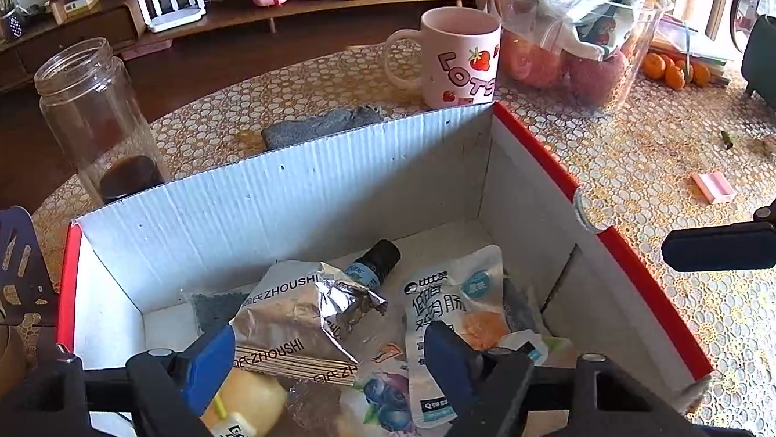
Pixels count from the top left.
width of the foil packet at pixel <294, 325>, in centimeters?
6.2

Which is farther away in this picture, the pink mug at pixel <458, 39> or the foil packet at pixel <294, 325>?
pink mug

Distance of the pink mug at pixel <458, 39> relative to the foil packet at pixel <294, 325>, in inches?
11.4

